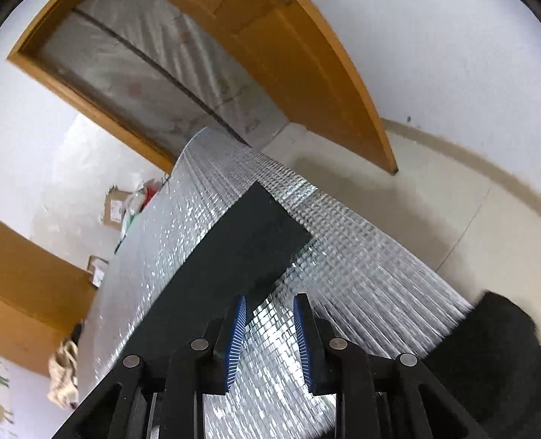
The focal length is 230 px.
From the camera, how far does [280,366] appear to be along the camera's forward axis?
0.115 metres

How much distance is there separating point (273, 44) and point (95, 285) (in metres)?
1.750

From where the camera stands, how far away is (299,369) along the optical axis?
107mm

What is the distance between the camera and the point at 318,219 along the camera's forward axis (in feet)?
0.505

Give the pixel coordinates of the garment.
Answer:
(496,364)

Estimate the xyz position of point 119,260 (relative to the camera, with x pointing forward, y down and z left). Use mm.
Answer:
(435, 84, 340)

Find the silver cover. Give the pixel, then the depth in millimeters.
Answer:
(348,253), 127 millimeters

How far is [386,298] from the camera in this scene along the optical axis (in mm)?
100

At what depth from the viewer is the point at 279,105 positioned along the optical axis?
1557 mm

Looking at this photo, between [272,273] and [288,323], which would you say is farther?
[272,273]

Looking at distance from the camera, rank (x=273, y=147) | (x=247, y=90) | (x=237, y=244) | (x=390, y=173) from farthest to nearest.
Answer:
(x=273, y=147)
(x=247, y=90)
(x=390, y=173)
(x=237, y=244)

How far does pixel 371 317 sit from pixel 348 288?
0.021m

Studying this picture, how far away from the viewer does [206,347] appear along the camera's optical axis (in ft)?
0.233

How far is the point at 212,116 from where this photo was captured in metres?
1.463

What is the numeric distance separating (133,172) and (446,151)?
1.609 metres

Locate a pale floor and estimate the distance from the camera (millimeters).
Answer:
(459, 208), 656 millimeters

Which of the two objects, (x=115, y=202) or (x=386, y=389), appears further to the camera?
(x=115, y=202)

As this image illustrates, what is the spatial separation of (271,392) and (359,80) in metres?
0.816

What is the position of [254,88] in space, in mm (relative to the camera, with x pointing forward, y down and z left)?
(1471, -944, 111)

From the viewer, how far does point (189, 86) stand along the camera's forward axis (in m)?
1.286
